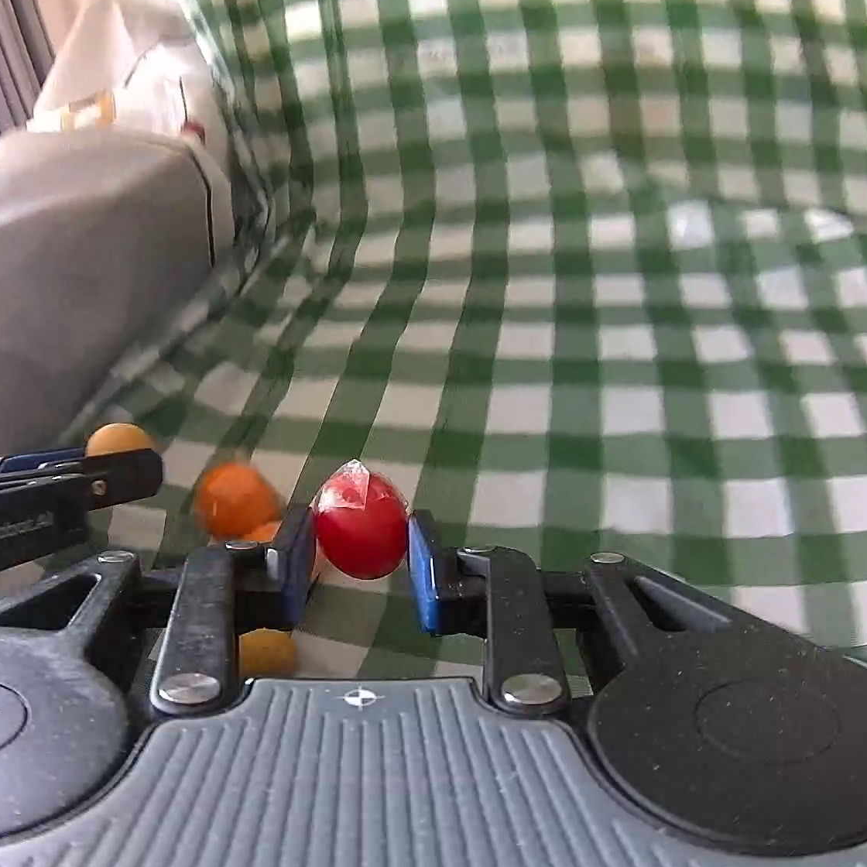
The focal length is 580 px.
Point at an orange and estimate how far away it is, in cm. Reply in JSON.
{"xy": [236, 499], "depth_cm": 25.7}
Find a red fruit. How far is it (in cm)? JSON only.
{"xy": [361, 509], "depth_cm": 14.8}
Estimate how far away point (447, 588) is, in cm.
9.8
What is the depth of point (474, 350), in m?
0.349
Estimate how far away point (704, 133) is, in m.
0.385
